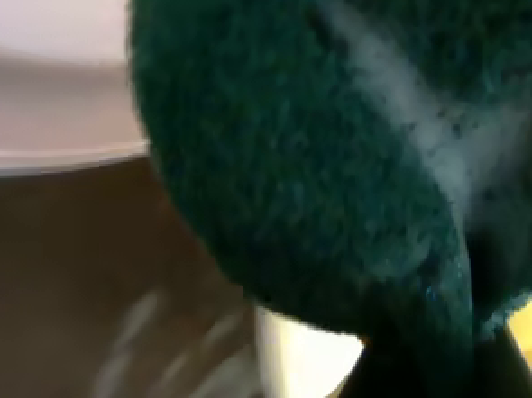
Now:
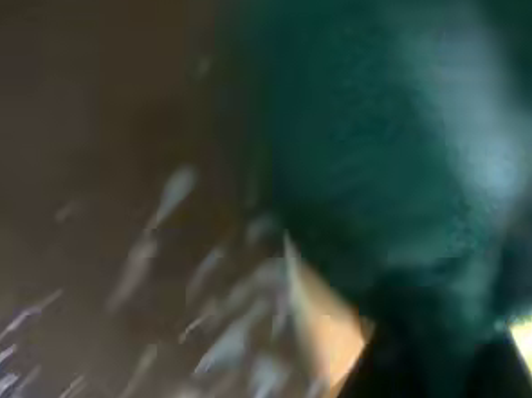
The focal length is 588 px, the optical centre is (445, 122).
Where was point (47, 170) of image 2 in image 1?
[30, 305]
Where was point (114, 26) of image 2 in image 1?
[88, 181]
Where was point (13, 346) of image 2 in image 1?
out of view
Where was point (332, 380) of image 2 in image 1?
out of view
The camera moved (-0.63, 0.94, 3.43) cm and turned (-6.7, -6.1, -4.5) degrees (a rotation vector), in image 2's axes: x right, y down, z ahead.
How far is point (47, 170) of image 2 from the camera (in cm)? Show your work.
In image 1: (30, 305)
Lens distortion: too large to triangulate
Depth by eye ≈ 11.0 cm
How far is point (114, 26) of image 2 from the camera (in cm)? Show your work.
In image 1: (88, 181)
Lens distortion: small
With the camera's turn undone = (88, 181) rotated by (6.7, 6.1, 4.5) degrees = (169, 87)
Disparity in y = 87 − 26 = 61 px
Pixels from centre = 87 − 122 = -35 px
Depth = (focal length × move down − pixels from centre × move ahead) ÷ disparity = (588 × 0.94 − (-35) × 3.43) ÷ 61 = (552.72 − (-120.05)) ÷ 61 = 672.77 ÷ 61 = 11.0 cm
